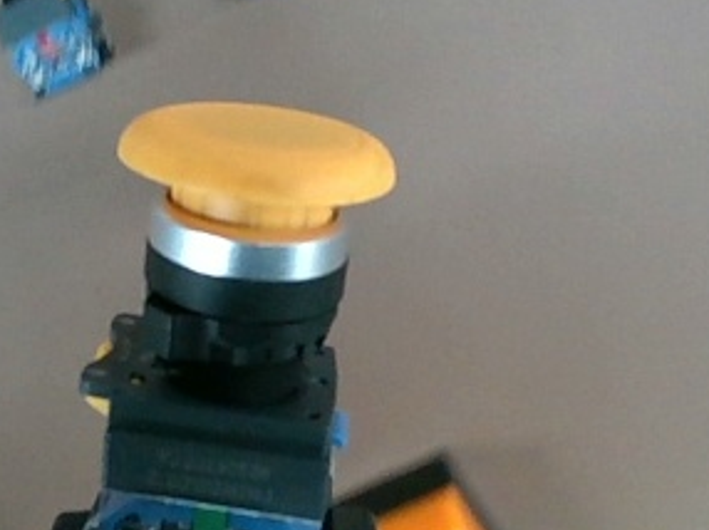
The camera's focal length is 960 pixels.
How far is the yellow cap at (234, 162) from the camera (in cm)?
14.1
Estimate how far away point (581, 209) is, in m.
0.43
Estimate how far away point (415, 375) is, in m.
0.47
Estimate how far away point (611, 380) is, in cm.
46.0
